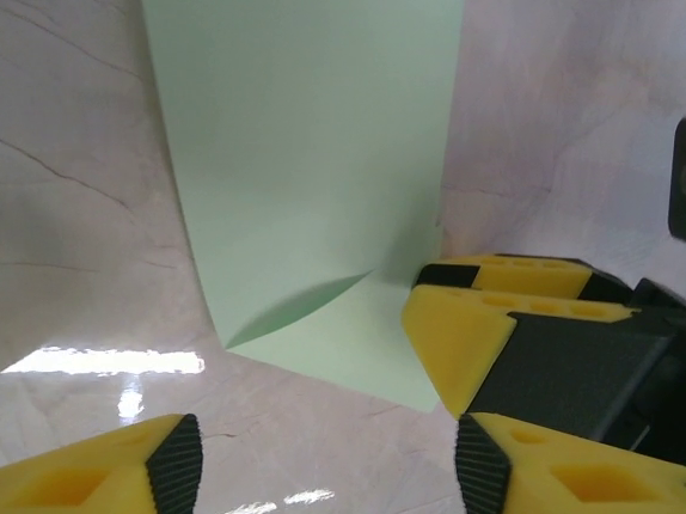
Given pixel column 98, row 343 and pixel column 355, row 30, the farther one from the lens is pixel column 355, row 30.
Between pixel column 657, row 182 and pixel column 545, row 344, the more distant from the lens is pixel column 657, row 182.
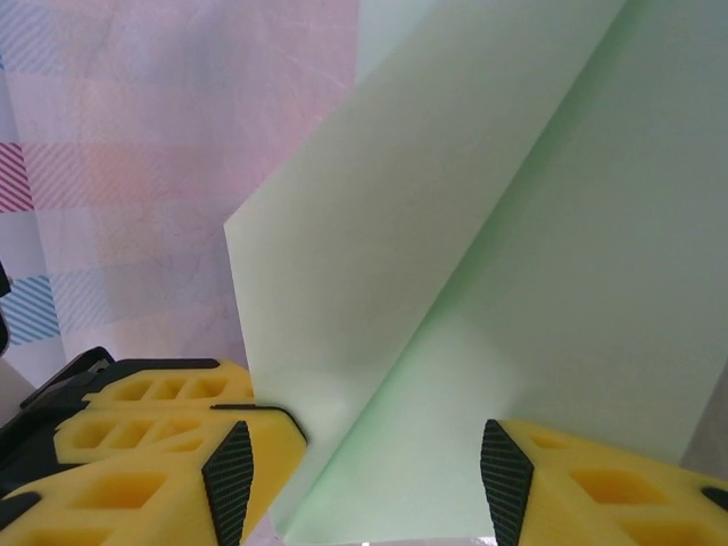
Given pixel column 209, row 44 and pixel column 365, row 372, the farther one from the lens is pixel column 209, row 44.
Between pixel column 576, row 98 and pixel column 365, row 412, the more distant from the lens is pixel column 365, row 412.
